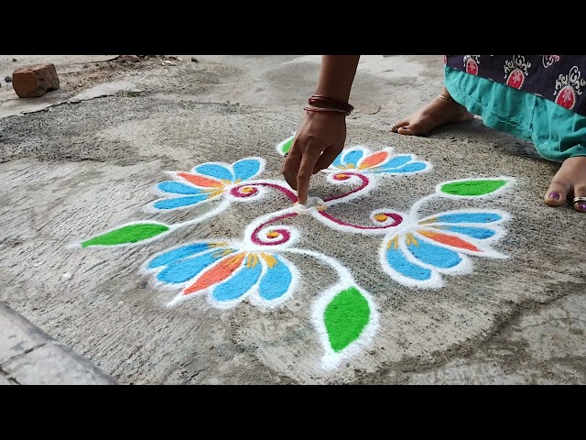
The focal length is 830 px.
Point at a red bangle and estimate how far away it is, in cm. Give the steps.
Pixel: (330, 103)
Opposite edges: (308, 99), (353, 109)
Apparent size = √((353 − 308)² + (109 − 99)²) = 46 px
Physical size ≈ 6.3 cm
Distance = focal length × physical size / apparent size = 830 × 6.3 / 46 = 113.7 cm
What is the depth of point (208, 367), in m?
0.964
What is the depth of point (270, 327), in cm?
101.2
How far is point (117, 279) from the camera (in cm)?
111.5
